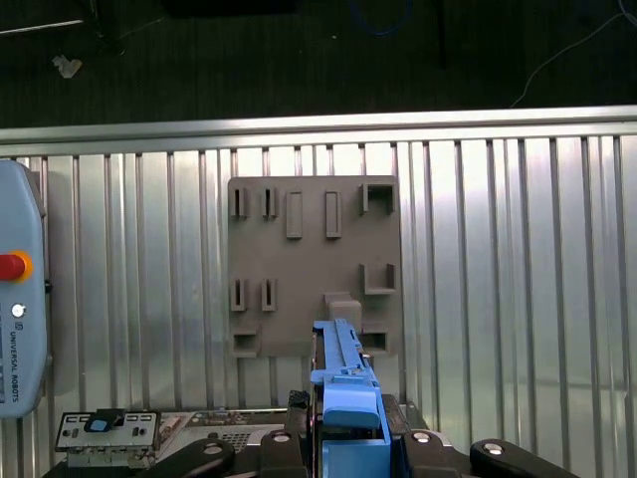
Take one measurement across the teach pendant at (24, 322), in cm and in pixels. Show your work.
True span ≈ 28.4 cm
Edges: (24, 168), (24, 416)
Span in the image = 416 - 168 = 248 px
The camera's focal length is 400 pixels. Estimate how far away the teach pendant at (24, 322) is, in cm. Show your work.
Depth = focal length · true span / span in the image = 400 · 28.4 / 248 = 45.8 cm
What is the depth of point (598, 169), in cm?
48.9
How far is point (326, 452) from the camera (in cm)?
11.6
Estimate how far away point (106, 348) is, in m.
0.485
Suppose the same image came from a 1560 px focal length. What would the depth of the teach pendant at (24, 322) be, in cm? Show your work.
Depth = focal length · true span / span in the image = 1560 · 28.4 / 248 = 178.6 cm
